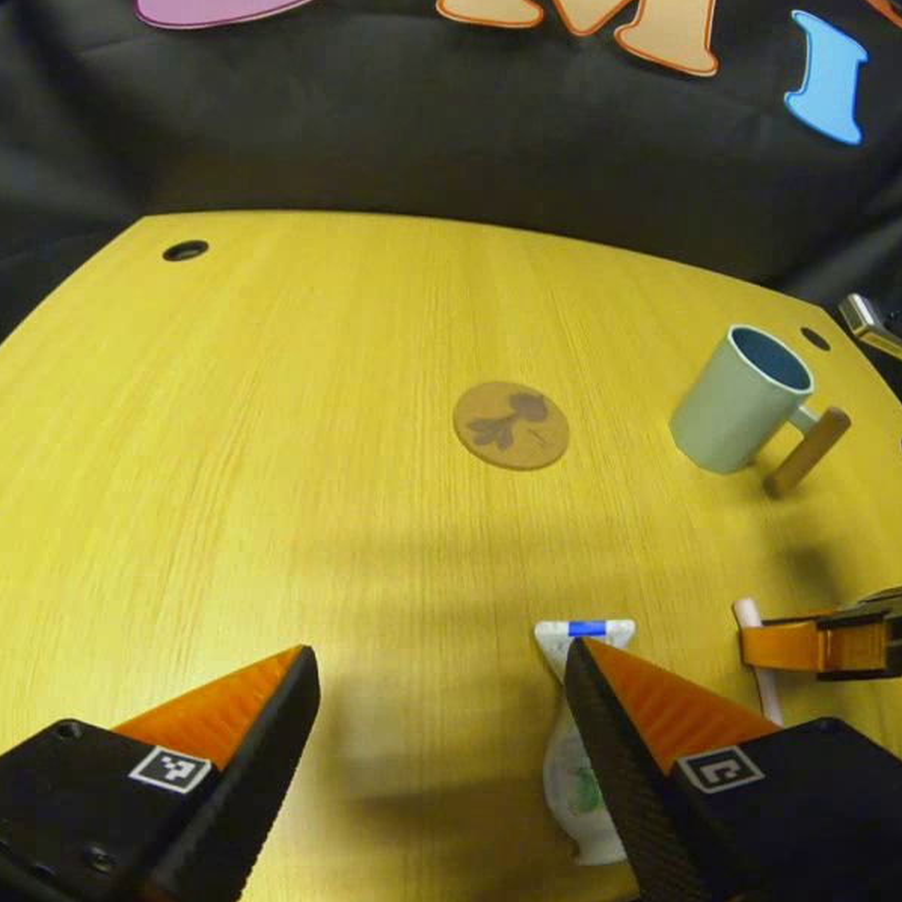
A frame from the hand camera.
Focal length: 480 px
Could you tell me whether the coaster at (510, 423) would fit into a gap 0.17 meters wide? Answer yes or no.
Yes
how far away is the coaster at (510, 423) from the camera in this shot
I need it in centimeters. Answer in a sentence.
The coaster at (510, 423) appears at a camera distance of 31.0 centimeters.
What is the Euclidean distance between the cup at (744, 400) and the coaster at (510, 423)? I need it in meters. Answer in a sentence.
Taking depth into account, the cup at (744, 400) and the coaster at (510, 423) are 0.156 meters apart.
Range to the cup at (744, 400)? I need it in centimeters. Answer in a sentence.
The cup at (744, 400) sits 26.4 centimeters from the camera.
